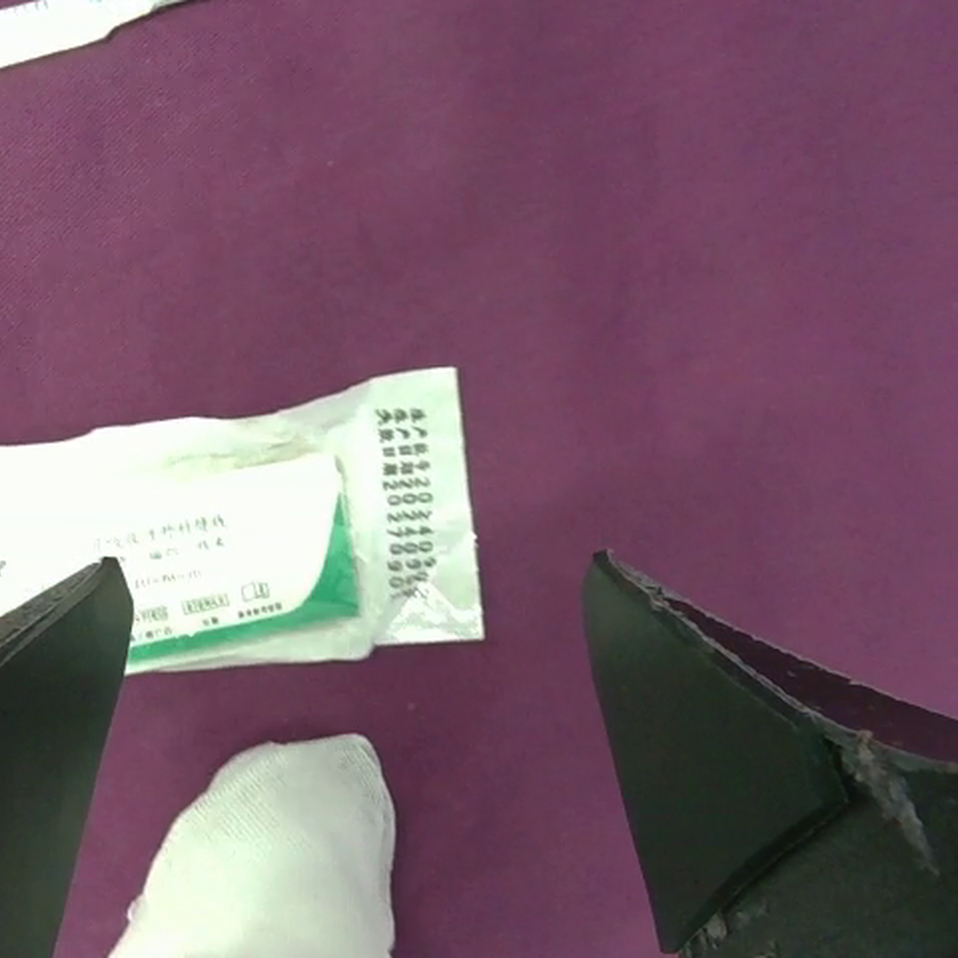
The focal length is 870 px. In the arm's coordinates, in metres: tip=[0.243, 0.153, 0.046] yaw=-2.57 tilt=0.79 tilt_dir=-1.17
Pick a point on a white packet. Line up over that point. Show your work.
White packet: pixel (228, 503)
Spot straight below the gripper: (330, 544)
Offset right in the picture ≈ -0.022 m
Offset up in the picture ≈ 0.009 m
Picture right, in the arm's axes = (cos(yaw), sin(yaw)) = (cos(-2.57), sin(-2.57)) = (-0.841, -0.541)
Picture up, in the arm's axes = (-sin(yaw), cos(yaw)) = (0.541, -0.841)
Move = offset right * picture right + offset up * picture up = -0.022 * (-0.841, -0.541) + 0.009 * (0.541, -0.841) = (0.023, 0.004) m
Target = tip + move = (0.243, 0.153) + (0.023, 0.004) = (0.266, 0.157) m
Distance to move = sqrt(0.023^2 + 0.004^2) = 0.023 m
Lined up before moving (within 0.02 m)? 0.023 >= 0.02, so no
